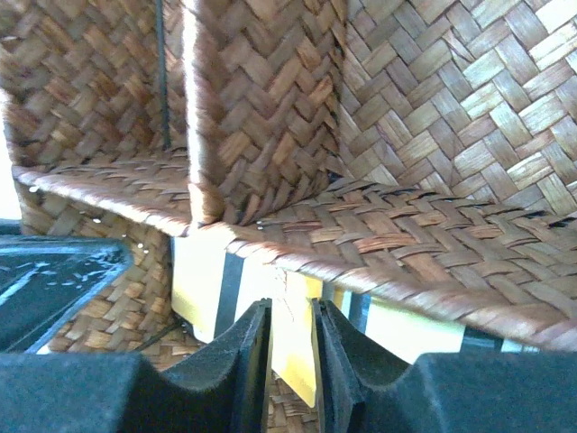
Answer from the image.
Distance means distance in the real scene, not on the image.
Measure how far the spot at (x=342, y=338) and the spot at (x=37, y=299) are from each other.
12.1 centimeters
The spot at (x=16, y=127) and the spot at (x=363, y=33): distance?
13.0 centimeters
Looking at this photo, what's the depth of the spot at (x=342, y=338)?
10.2 centimeters
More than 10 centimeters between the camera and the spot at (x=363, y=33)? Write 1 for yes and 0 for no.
1
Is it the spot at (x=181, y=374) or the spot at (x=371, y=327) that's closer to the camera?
the spot at (x=181, y=374)
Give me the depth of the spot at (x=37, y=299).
15.0 centimeters
